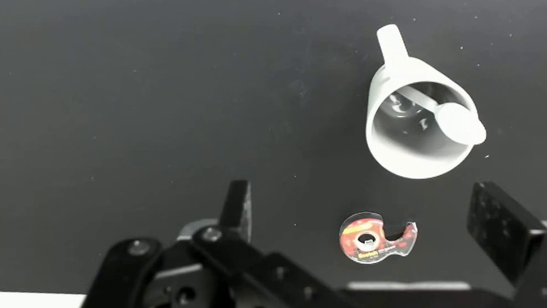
- the depth at the cup at (404, 163)? Measure in centimeters. Roughly is fine.
- 35cm.
- please estimate depth for the red tape dispenser at (365, 254)
Measure in centimeters. Roughly is fine.
- 52cm.
- closest to cam between the spoon at (455, 123) and the point at (375, 195)?
- The spoon at (455, 123).
- Is it the point at (275, 144) or the point at (318, 285) that's closer to the camera?
- The point at (318, 285).
